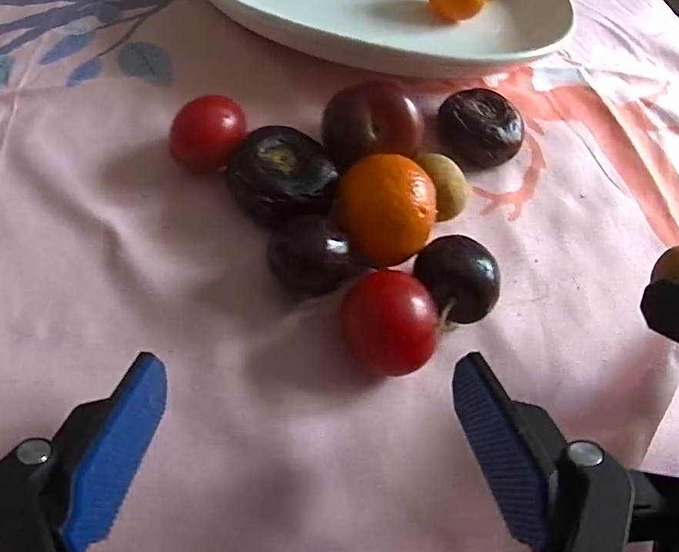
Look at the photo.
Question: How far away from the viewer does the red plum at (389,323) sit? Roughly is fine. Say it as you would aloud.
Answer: fourteen centimetres

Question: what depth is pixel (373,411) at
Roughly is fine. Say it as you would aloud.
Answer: fourteen centimetres

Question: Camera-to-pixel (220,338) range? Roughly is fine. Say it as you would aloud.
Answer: fifteen centimetres

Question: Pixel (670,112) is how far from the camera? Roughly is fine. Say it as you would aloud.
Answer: twenty-six centimetres

